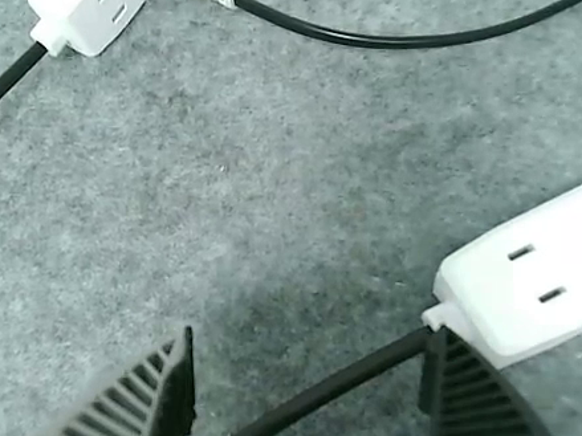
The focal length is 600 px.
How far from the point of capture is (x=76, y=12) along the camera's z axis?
0.177 meters

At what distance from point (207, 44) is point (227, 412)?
10.7 cm

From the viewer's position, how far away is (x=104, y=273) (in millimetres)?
166

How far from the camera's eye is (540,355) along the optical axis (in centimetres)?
14.2

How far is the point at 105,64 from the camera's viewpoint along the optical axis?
18.7 cm

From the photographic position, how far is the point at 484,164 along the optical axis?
0.158 meters

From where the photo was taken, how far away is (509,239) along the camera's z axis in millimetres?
138

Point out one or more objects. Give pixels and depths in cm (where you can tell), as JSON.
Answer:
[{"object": "black cord", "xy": [297, 412]}, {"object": "white rectangular outlet socket", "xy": [557, 269], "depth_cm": 13.4}]

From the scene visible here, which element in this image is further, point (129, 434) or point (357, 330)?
point (357, 330)

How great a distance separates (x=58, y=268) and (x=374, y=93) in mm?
102

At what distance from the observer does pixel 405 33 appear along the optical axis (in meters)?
0.171

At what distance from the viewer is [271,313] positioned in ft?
0.509

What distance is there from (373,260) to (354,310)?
0.014m

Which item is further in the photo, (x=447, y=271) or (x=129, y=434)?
(x=447, y=271)

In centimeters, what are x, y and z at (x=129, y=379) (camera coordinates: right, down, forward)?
(-3.1, 3.1, 11.0)

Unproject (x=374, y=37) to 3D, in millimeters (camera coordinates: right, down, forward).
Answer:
(23, -50, 170)

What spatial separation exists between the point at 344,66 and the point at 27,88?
0.330 ft

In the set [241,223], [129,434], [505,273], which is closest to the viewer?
[129,434]
